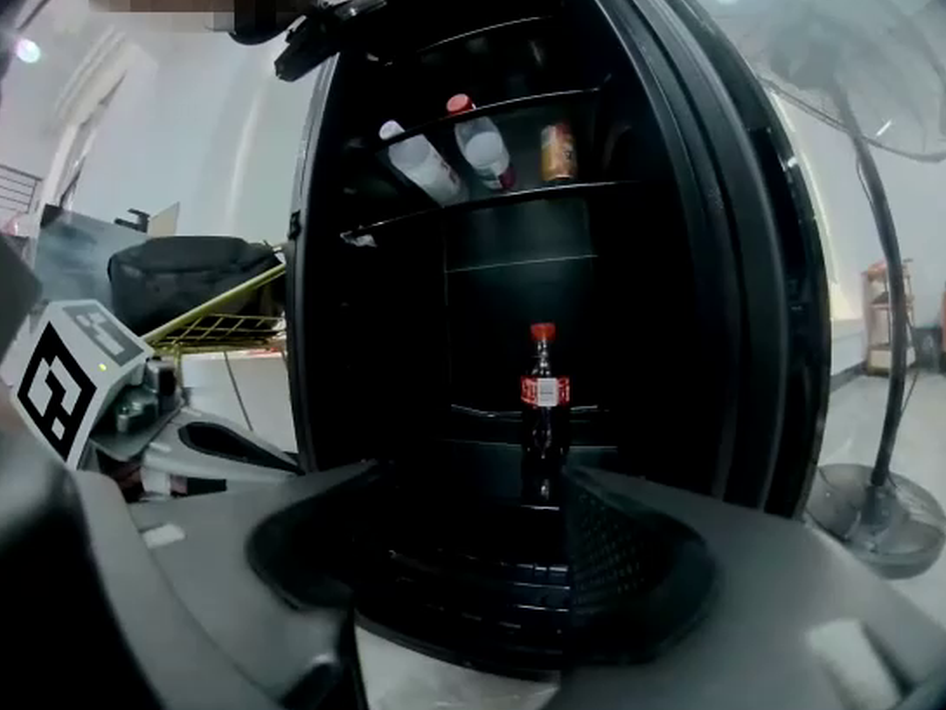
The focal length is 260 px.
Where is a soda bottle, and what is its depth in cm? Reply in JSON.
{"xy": [545, 394], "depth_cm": 27.8}
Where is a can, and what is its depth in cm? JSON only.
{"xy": [558, 144], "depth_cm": 37.4}
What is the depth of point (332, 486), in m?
0.063
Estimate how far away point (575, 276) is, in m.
0.434
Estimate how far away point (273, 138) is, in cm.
82.6
